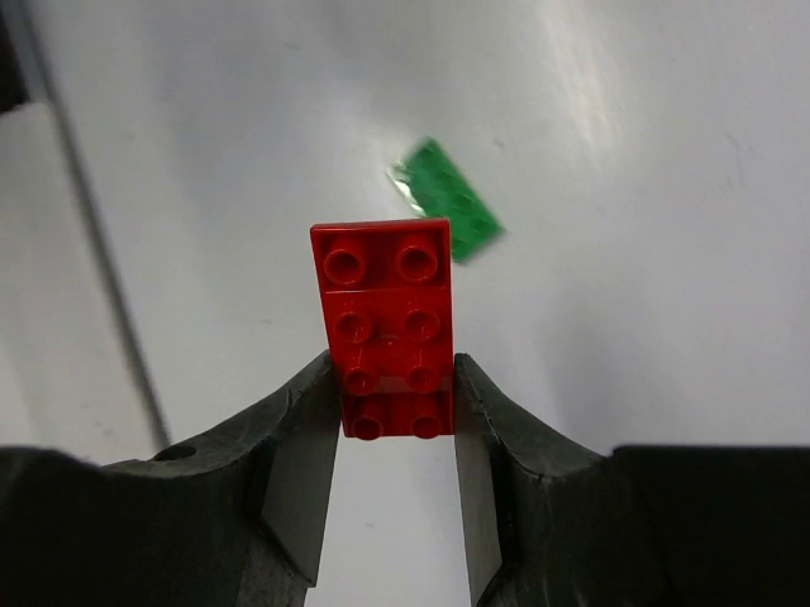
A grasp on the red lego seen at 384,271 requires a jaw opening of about 3 cm.
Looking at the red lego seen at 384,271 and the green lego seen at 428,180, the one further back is the green lego.
